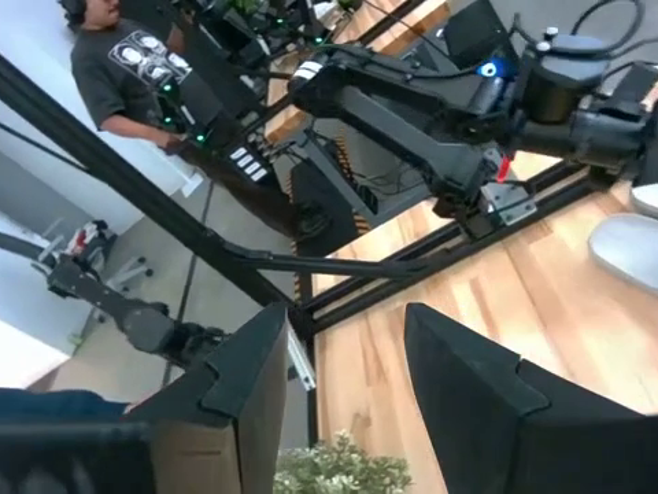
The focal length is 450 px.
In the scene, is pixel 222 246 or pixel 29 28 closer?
pixel 222 246

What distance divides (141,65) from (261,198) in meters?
0.80

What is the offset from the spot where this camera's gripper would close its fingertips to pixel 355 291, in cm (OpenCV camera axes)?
(4.3, 6.5, 73.2)

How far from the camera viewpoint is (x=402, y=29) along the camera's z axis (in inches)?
59.06

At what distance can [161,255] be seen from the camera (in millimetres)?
3977

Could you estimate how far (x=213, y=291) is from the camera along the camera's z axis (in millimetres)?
3034

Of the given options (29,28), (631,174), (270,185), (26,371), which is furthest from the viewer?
(26,371)

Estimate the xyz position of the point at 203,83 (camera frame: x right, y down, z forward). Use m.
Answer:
(-0.568, -0.742, 1.994)

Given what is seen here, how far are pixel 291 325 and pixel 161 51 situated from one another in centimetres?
173.3

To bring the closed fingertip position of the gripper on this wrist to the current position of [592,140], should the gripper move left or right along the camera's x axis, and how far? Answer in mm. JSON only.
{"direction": "right", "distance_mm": 266}

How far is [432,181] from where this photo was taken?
0.65 m

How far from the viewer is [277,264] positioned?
0.73m

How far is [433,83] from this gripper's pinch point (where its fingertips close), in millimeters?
489

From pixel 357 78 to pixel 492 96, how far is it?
17.6cm

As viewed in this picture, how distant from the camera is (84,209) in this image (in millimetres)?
4288

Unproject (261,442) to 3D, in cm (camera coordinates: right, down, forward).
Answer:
(-1.1, 3.1, 7.1)

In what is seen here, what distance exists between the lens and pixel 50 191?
4087mm

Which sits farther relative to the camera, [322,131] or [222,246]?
[322,131]

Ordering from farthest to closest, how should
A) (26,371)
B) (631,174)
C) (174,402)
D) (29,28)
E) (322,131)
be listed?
(26,371) → (29,28) → (322,131) → (631,174) → (174,402)

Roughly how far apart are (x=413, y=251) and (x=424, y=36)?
39.92 inches

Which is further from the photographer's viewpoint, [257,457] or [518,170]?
[518,170]

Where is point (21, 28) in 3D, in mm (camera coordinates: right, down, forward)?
(-2305, -1638, 3223)

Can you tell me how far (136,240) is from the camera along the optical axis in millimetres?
4656

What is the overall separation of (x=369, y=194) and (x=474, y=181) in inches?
54.73

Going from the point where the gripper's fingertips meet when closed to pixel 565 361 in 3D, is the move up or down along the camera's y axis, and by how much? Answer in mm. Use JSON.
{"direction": "down", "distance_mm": 122}

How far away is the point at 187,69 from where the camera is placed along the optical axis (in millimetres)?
2015

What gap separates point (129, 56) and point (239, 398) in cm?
226.4
